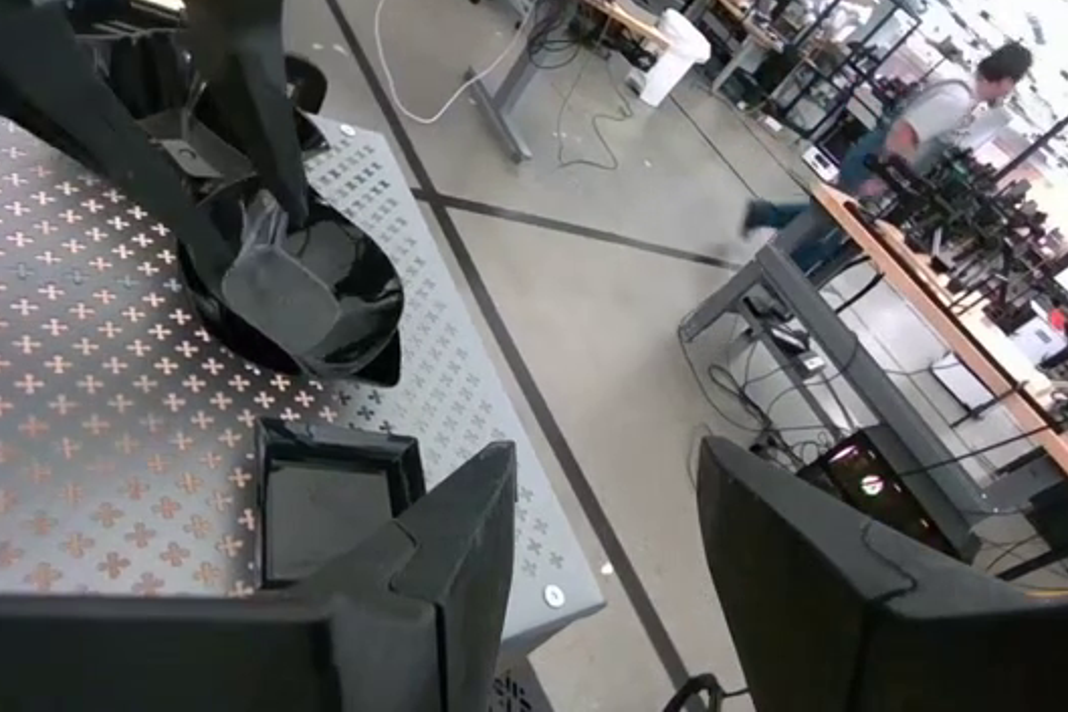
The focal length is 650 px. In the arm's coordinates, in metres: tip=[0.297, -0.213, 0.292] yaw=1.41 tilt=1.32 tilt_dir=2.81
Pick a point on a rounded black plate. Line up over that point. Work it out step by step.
Rounded black plate: pixel (366, 265)
Going straight down, the gripper lands: below the picture
Offset right in the picture: about -0.038 m
Offset up in the picture: about 0.167 m
Picture right, in the arm's axes = (cos(yaw), sin(yaw)) = (cos(1.41), sin(1.41)) = (0.160, 0.987)
Picture up, in the arm's axes = (-sin(yaw), cos(yaw)) = (-0.987, 0.160)
Move = offset right * picture right + offset up * picture up = -0.038 * (0.160, 0.987) + 0.167 * (-0.987, 0.160) = (-0.171, -0.011) m
Target = tip + move = (0.297, -0.213) + (-0.171, -0.011) = (0.126, -0.224) m
Distance to move = sqrt((-0.171)^2 + (-0.011)^2) = 0.171 m
Lined up to begin with (within 0.02 m)? 0.171 >= 0.02, so no
